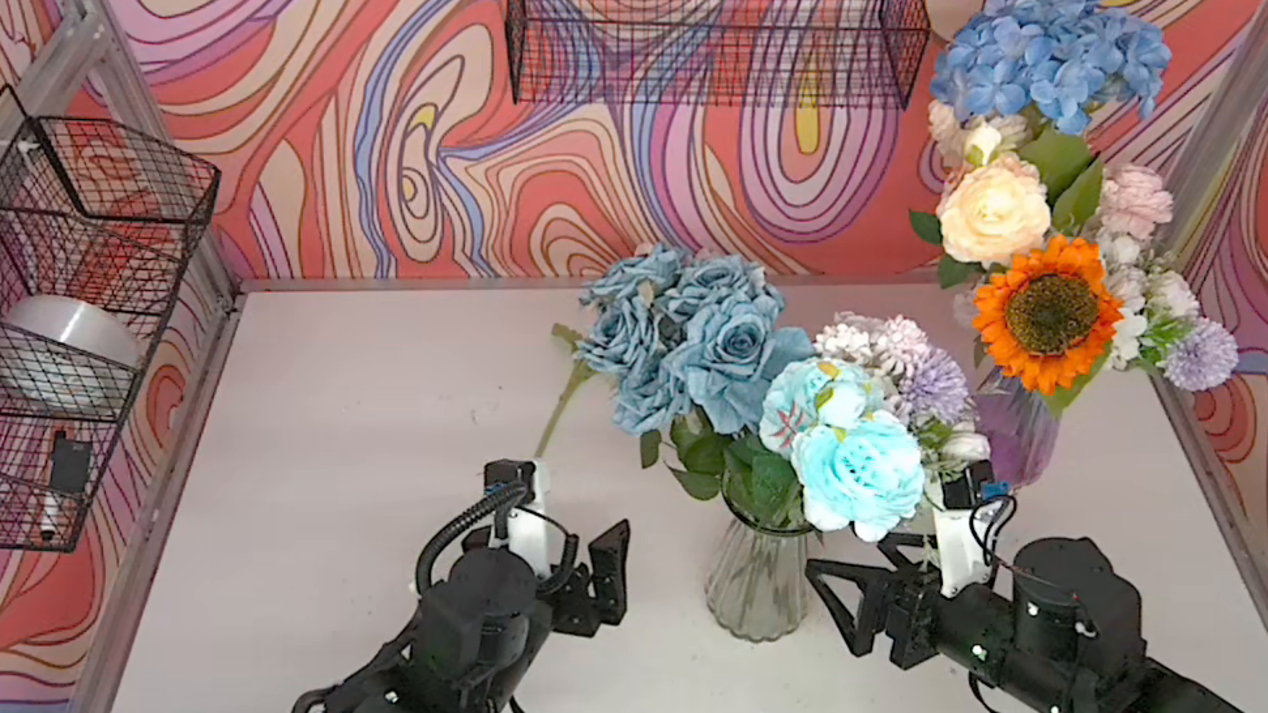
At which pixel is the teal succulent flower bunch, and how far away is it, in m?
(684, 344), 0.669 m
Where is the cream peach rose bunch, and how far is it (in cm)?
(1010, 190), 72.6 cm
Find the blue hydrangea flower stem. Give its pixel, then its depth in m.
(1062, 55), 0.752 m
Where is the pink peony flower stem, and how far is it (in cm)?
(1134, 203), 85.8 cm
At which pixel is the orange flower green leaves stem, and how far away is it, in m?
(1049, 319), 0.680 m
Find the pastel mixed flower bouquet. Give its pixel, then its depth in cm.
(1160, 325), 79.2 cm
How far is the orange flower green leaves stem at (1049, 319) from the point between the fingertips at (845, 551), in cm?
23.6
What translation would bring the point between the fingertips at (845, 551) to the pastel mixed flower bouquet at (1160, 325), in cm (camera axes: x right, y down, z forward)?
26.6, -18.2, 2.8
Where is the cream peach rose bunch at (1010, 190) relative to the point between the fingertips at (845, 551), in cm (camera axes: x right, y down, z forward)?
11.7, -28.2, -3.8
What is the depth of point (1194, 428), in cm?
115.8
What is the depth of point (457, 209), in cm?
119.8
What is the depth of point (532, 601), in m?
0.607
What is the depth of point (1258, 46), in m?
1.020
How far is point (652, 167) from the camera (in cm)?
116.6
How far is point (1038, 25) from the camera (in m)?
0.781
